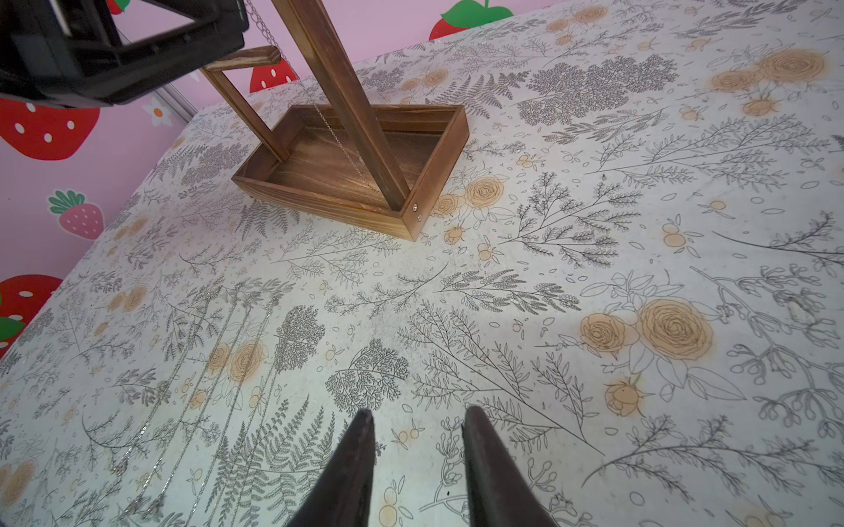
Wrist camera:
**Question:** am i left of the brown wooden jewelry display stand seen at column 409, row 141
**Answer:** no

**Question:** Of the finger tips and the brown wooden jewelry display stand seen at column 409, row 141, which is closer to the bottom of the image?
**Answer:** the finger tips

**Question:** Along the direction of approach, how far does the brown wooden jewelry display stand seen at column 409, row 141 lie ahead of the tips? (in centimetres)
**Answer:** 34.7 centimetres

